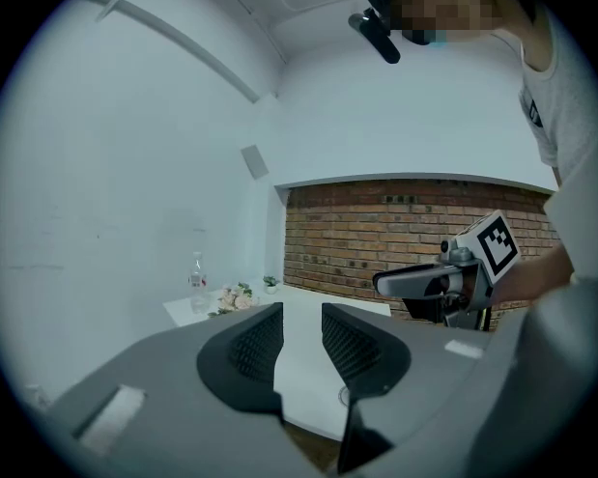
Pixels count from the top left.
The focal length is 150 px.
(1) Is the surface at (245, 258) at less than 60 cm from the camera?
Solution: no
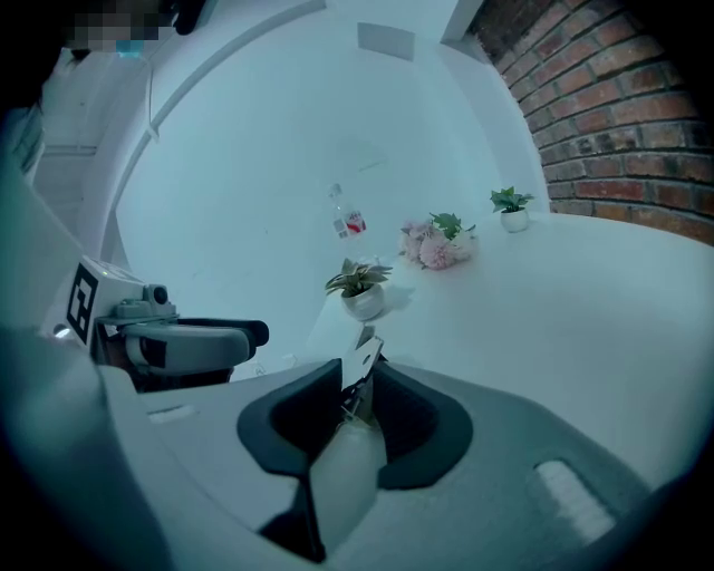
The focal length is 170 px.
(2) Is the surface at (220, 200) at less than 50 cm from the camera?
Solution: no
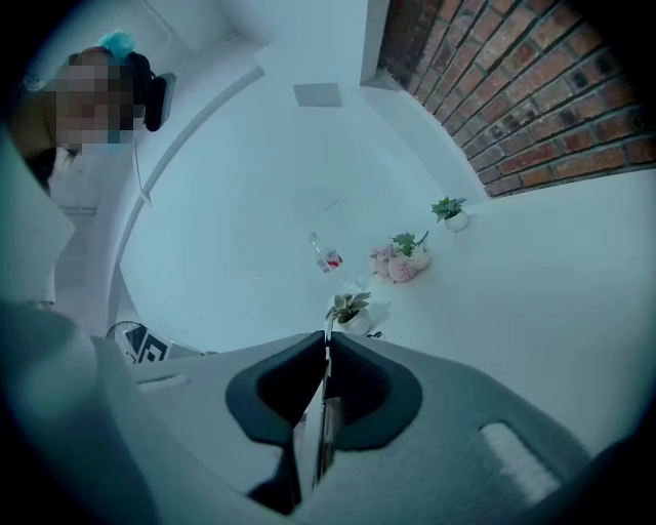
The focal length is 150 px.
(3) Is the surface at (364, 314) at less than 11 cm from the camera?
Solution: no
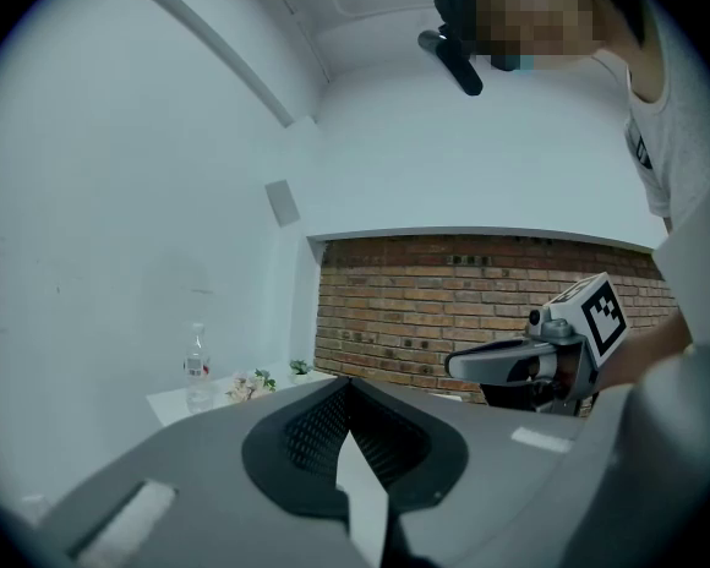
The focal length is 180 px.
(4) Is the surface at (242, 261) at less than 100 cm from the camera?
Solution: yes
